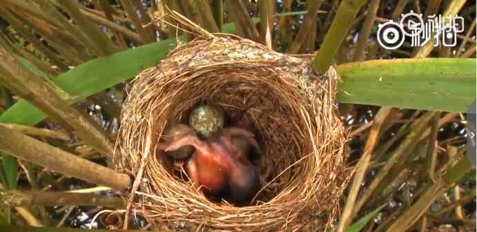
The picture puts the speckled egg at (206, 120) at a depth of 13 inches.
